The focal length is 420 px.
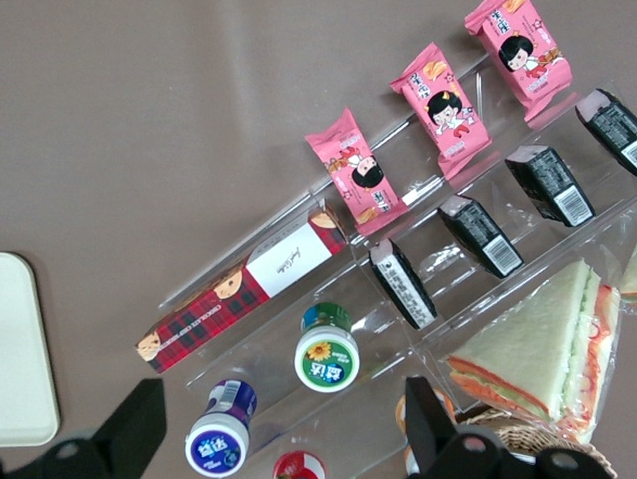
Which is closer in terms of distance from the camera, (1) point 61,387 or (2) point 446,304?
(2) point 446,304

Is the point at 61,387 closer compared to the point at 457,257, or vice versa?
the point at 457,257

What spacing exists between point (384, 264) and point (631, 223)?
0.670 ft

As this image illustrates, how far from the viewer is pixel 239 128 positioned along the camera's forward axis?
483 millimetres

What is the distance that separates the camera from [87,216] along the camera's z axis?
0.508 metres

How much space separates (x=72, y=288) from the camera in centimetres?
52.5

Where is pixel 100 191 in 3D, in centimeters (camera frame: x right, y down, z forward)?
(-26.4, -5.8, 50.1)

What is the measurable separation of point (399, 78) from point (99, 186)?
1.210ft

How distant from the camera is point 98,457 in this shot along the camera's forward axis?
0.096 meters

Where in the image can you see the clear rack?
[441, 302]

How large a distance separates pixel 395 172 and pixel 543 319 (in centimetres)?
23.5

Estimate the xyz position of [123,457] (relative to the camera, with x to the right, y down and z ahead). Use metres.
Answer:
(-0.052, 0.058, 0.109)

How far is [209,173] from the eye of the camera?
0.494 meters

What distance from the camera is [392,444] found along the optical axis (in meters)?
0.390

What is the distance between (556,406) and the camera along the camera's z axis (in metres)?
0.261

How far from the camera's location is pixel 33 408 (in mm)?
554

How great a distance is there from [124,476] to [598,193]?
20.32 inches

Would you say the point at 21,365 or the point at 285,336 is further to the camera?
the point at 21,365
